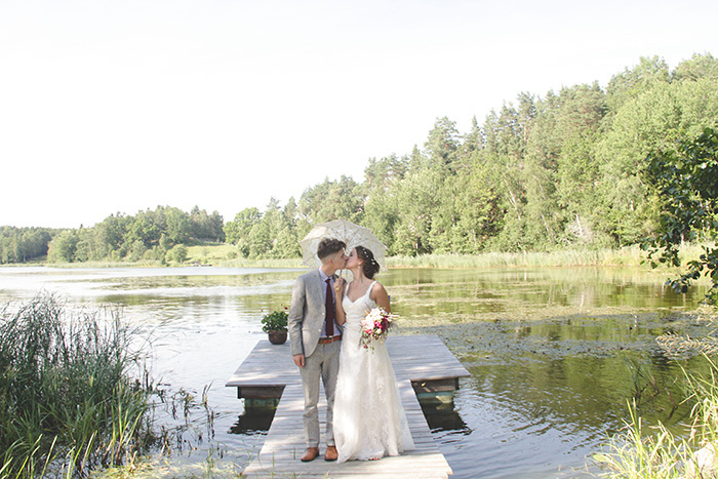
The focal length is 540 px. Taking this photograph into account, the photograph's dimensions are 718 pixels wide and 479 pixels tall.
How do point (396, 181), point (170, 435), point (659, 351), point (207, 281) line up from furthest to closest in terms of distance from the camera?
point (396, 181) > point (207, 281) > point (659, 351) > point (170, 435)

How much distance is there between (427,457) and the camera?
187 inches

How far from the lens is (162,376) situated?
33.3ft

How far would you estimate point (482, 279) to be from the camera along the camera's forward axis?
31078mm

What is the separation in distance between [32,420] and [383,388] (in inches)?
140

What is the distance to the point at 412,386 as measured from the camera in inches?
302

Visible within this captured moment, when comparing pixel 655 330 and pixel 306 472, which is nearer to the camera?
pixel 306 472

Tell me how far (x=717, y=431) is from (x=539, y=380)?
15.7 feet

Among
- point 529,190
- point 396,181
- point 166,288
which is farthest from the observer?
point 396,181

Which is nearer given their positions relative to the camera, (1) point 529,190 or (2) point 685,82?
(2) point 685,82

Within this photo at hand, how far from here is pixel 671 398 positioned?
6.80 m

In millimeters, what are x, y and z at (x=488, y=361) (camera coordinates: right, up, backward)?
(2472, -2325, -10250)

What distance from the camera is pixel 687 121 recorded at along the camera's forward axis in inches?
1588

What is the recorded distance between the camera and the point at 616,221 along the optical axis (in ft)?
139

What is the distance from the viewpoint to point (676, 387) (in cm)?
788

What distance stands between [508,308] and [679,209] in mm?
12443

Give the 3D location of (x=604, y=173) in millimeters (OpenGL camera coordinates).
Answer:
(19805, 5292, -43375)

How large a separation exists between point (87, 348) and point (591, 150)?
159 feet

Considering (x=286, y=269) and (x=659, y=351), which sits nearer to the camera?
(x=659, y=351)

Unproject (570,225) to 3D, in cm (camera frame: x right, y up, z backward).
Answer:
(1906, 129, -4841)

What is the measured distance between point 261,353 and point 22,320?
12.5ft

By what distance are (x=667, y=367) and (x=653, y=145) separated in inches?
1452

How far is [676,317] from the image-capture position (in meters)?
14.2
